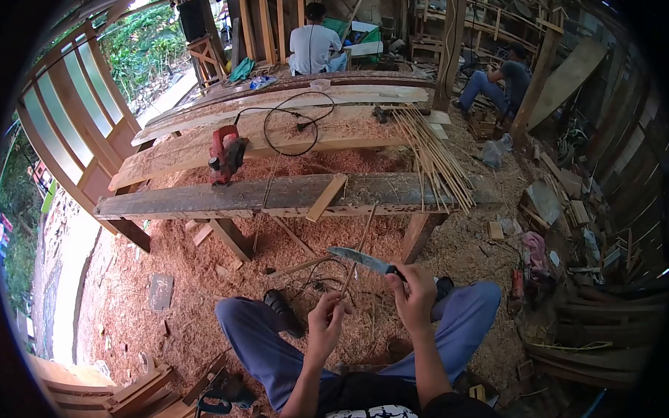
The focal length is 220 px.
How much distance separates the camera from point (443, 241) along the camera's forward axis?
1.10 m

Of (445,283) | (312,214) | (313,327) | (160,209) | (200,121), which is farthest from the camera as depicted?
(200,121)

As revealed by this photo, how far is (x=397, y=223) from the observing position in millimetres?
1099

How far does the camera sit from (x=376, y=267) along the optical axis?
383mm

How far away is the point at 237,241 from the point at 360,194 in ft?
2.10

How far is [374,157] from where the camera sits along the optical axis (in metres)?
1.37

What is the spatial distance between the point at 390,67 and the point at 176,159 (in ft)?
7.60

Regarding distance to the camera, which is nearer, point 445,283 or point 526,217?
point 445,283

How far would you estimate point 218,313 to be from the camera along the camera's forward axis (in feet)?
1.60

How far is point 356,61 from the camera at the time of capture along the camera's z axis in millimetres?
2432

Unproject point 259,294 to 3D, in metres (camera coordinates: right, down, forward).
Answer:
(-0.384, 0.431, 1.027)

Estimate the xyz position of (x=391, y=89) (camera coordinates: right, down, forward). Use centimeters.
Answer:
(29.7, -63.1, 103.1)

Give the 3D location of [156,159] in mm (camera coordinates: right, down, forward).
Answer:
(-988, -278, 922)

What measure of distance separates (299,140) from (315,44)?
3.779 feet

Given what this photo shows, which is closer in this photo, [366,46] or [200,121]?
[200,121]

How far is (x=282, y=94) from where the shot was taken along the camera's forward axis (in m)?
1.06

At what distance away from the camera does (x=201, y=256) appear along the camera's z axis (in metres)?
1.15

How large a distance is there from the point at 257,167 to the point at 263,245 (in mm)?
495

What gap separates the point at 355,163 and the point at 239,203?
81.1 centimetres

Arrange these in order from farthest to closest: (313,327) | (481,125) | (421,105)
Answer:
(421,105)
(481,125)
(313,327)

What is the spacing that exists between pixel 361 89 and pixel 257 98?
0.57m

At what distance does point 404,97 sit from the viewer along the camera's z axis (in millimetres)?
1000
